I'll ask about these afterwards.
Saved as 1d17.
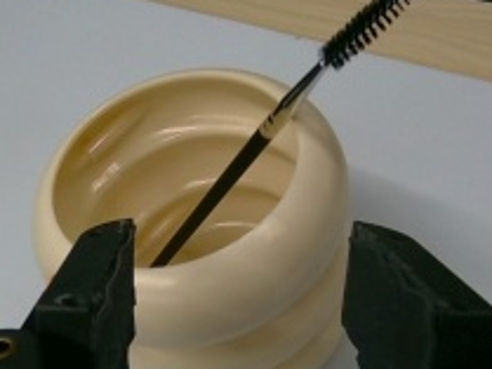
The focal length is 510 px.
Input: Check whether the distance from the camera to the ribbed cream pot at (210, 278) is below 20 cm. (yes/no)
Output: Yes
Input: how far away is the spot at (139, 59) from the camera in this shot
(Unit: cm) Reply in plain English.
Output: The spot at (139, 59) sits about 35.7 cm away.
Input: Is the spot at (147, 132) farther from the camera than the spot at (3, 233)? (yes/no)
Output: No
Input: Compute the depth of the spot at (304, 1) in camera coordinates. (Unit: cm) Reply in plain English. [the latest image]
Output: About 40.7 cm from the camera.
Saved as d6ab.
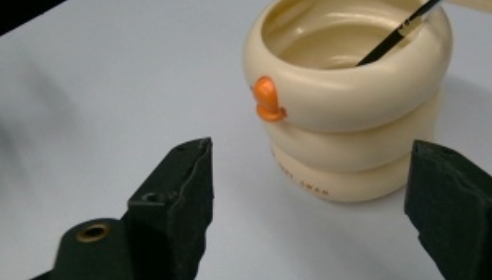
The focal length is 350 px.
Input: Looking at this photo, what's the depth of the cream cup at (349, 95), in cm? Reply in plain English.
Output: It's about 14.8 cm away.
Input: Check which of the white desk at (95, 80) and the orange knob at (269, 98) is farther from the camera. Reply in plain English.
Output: It's the white desk.
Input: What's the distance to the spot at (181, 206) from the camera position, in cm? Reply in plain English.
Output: 7.4 cm.
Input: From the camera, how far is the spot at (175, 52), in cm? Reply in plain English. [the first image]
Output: 35.3 cm.
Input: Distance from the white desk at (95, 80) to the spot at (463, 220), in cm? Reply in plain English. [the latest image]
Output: Estimated: 37.3 cm.
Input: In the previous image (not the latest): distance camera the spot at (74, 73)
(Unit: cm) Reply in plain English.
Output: The camera is 36.4 cm from the spot at (74, 73).
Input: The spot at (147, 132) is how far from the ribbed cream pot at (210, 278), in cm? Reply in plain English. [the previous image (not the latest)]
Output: Around 7.9 cm, point to point.
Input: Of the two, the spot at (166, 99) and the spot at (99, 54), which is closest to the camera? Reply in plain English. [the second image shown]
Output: Closer: the spot at (166, 99)
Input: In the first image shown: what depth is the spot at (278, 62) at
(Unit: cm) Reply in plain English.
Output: It's about 32.9 cm away.
